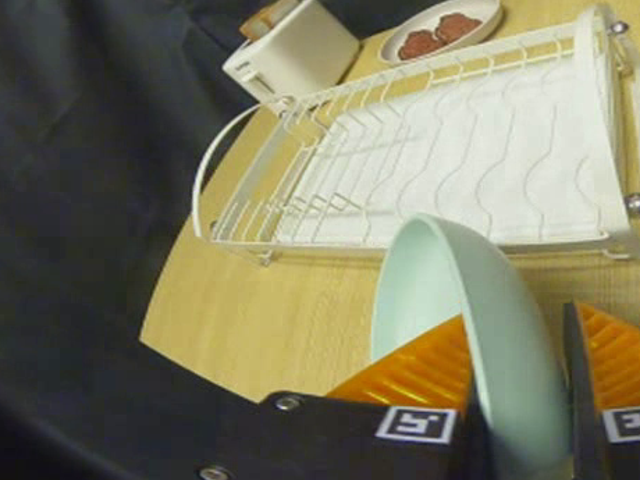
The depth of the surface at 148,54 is 41.3in.
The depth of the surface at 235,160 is 32.5in.
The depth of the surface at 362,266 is 17.4in.
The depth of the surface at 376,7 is 30.9in.
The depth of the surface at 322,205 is 21.5in.
